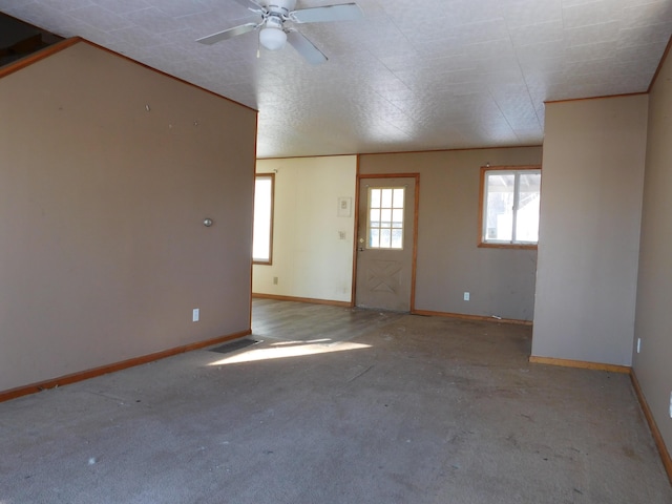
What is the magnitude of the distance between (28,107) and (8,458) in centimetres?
212

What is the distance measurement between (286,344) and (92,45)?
3067 millimetres

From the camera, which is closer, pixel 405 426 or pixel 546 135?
pixel 405 426

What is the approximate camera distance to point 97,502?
1880 millimetres

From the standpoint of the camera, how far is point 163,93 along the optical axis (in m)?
3.91

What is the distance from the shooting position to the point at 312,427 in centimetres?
268

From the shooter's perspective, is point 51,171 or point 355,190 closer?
point 51,171

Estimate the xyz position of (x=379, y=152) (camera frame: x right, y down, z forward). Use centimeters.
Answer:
(67, -153, 708)

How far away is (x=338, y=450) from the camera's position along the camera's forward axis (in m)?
2.40

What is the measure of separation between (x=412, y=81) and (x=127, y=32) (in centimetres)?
218

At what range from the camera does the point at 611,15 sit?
8.57 ft

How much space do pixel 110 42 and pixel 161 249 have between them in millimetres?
1635

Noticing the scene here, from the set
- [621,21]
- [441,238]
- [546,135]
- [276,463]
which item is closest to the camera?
[276,463]

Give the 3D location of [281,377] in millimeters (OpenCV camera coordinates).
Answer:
(-425, 987, 3609)

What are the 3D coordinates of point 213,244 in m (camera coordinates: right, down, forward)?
(-1.22, -0.08, 4.56)

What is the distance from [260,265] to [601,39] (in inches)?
240

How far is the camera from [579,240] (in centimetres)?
413

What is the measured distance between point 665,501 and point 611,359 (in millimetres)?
2237

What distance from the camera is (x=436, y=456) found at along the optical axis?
2379 mm

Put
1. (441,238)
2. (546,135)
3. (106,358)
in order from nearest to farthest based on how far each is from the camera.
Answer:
(106,358)
(546,135)
(441,238)

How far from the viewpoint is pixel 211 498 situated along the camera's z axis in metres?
1.93

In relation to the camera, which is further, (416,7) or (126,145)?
(126,145)

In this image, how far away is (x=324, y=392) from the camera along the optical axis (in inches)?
130
